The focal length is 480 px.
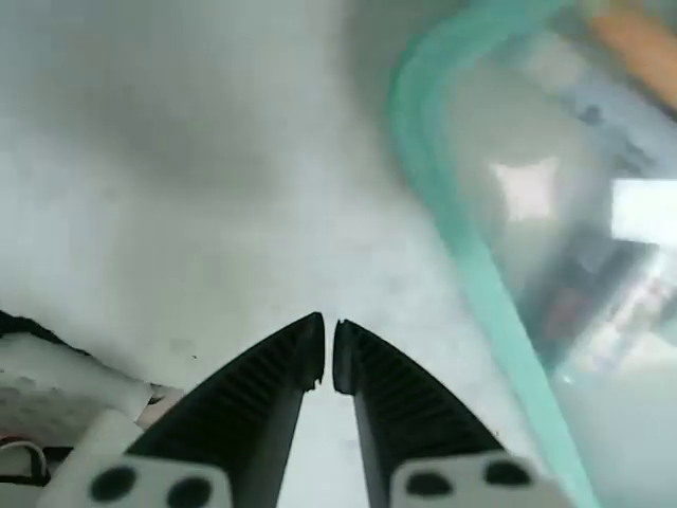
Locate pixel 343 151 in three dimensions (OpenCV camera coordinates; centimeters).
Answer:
(0.4, -3.2, 16.1)

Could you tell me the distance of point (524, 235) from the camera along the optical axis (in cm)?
17.5

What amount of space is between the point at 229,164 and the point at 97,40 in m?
0.053

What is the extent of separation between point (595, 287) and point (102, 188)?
18.4 centimetres

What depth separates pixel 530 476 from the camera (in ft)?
0.252

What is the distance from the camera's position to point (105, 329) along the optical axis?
19.6cm

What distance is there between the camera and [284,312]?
0.627 ft

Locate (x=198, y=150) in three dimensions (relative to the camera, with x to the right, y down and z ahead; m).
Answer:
(-0.045, -0.032, 0.160)

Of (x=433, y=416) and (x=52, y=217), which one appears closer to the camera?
(x=433, y=416)

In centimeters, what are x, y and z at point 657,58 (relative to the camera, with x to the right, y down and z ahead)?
(9.8, -5.7, 14.5)

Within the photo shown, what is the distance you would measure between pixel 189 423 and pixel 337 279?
100 millimetres

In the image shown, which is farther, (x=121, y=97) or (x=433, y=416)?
(x=121, y=97)

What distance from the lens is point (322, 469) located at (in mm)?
236

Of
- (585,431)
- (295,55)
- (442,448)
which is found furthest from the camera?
(585,431)

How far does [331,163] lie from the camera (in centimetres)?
16.3

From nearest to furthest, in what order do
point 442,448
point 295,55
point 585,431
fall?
1. point 442,448
2. point 295,55
3. point 585,431

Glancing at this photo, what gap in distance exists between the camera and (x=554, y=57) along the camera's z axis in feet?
0.483

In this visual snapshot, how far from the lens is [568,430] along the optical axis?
0.218m

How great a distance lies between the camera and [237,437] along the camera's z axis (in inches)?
3.47

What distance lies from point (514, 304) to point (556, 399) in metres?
0.056

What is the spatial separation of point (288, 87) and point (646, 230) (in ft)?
0.445

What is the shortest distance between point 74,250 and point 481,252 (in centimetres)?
15.1

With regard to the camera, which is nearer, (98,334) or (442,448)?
(442,448)
